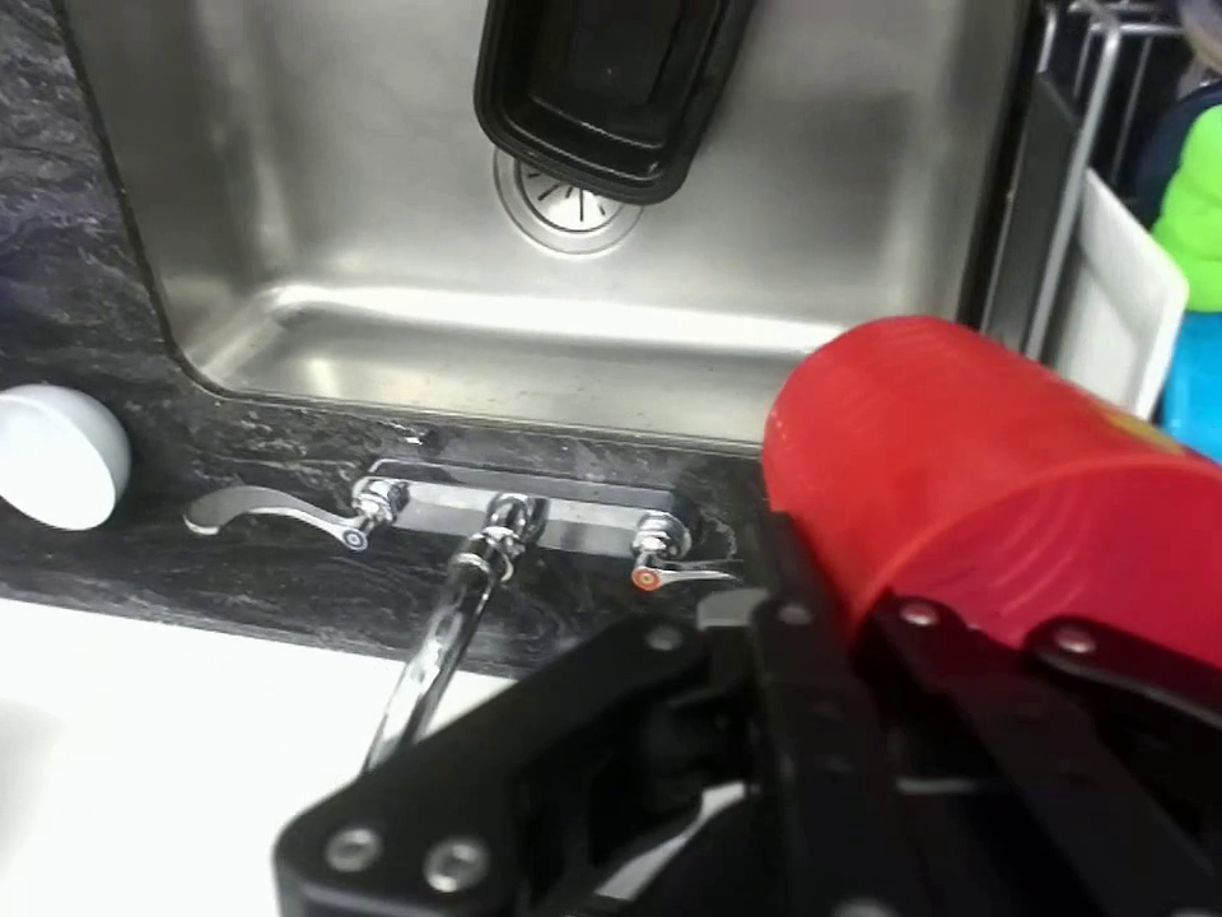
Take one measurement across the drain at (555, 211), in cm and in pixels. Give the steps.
Physical size ≈ 10.2 cm
Edge pixels: (497, 188), (621, 238)
Size in the image = √((621 − 497)² + (238 − 188)²) = 134 px
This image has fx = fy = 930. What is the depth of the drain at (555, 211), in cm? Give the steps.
Distance = focal length × physical size ÷ size in the image = 930 × 10.2 ÷ 134 = 70.8 cm
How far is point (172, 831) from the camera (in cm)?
69.2
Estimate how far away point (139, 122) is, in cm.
64.3
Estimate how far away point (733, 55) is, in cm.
59.3
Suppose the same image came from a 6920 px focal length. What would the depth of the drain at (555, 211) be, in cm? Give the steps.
Distance = focal length × physical size ÷ size in the image = 6920 × 10.2 ÷ 134 = 526.7 cm
